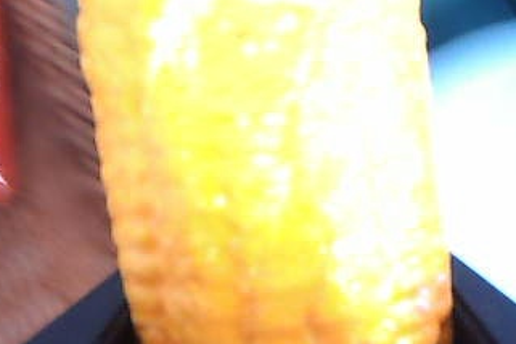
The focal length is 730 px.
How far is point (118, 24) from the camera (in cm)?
8.3
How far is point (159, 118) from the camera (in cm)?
8.0
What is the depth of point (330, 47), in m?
0.082
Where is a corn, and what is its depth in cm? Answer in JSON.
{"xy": [270, 167], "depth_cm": 7.8}
